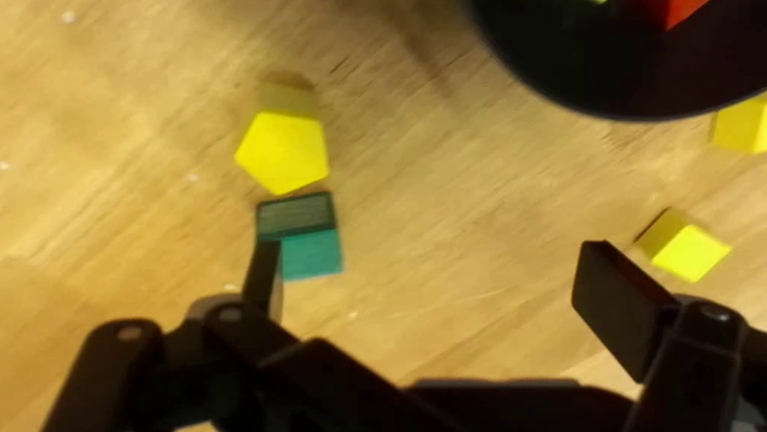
If the camera pans right, will the black bowl near column 622, row 71 drift toward the middle of the frame? Answer: yes
Would cropping away the left half of the photo leave the part of the black bowl near column 622, row 71 in it? Answer: yes
